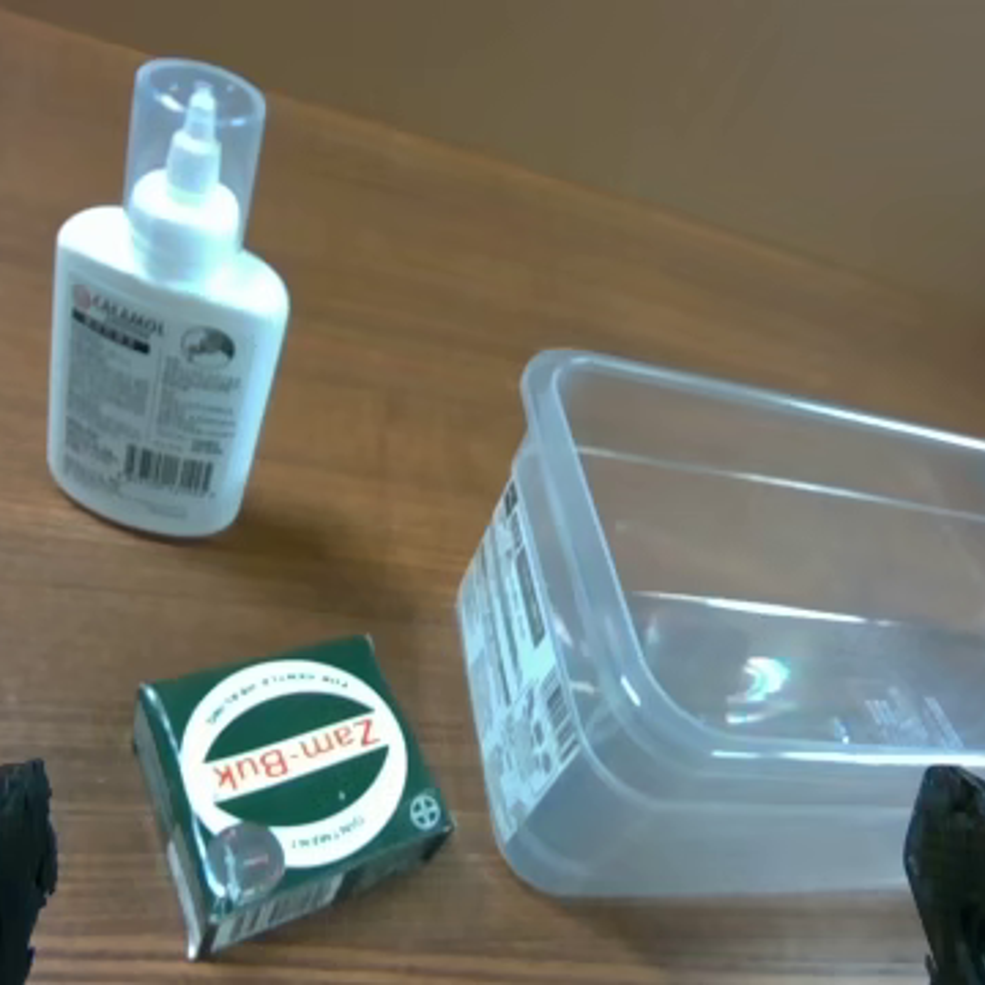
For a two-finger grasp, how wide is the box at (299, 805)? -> 2.5 inches.
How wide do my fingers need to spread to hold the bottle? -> 2.4 inches.
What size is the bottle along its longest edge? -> 5.3 inches.
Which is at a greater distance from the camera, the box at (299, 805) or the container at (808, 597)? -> The container.
